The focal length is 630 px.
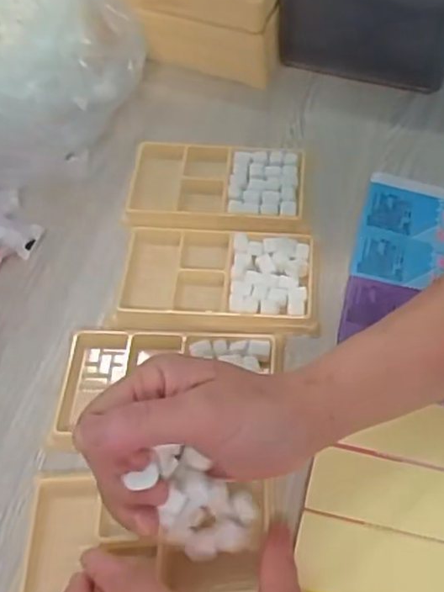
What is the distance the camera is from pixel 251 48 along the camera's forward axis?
50.2cm

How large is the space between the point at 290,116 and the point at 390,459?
0.973ft

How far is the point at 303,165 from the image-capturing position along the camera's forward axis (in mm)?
472

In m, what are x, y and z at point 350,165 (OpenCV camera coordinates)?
(0.102, -0.102, 0.476)

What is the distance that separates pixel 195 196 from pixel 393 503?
26.0 centimetres

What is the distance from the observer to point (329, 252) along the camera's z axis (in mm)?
438

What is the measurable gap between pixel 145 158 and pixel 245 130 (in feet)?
0.294

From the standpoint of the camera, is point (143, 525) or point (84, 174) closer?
point (143, 525)

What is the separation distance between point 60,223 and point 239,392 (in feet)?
0.791

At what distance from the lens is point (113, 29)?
51.9cm

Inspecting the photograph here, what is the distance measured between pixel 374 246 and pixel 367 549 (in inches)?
7.93

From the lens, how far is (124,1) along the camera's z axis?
518 mm

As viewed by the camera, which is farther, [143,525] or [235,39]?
[235,39]

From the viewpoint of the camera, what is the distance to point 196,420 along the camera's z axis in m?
0.281

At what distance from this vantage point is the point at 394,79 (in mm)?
519

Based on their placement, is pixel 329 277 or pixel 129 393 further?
pixel 329 277

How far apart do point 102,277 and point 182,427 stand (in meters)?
0.198

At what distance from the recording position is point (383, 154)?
486mm

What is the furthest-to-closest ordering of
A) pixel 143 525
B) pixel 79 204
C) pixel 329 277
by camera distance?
pixel 79 204 > pixel 329 277 > pixel 143 525

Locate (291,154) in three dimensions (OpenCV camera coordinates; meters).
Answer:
(0.055, -0.109, 0.476)

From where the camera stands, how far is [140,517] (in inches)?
11.77

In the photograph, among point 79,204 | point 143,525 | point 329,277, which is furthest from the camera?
point 79,204

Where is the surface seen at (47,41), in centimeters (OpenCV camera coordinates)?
(-13.5, -20.4, 52.5)
